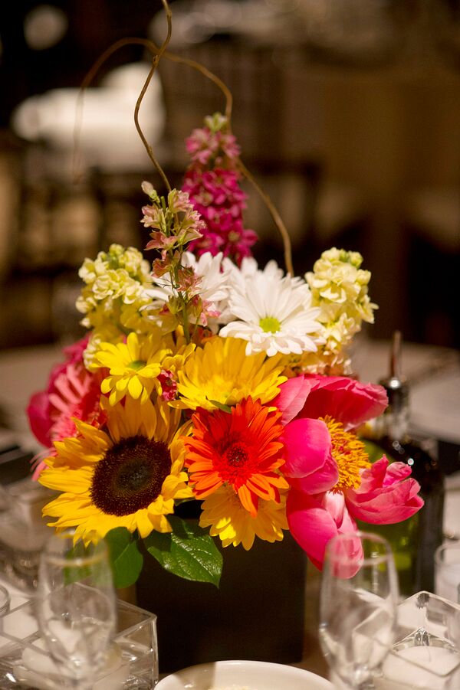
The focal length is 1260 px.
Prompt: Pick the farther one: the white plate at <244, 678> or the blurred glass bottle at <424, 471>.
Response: the blurred glass bottle

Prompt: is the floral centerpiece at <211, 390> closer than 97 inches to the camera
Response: yep

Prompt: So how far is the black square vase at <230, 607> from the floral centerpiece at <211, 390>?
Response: 8.2 inches

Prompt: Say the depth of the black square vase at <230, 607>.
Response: 45.9 inches

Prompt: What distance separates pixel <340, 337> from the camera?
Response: 46.4 inches

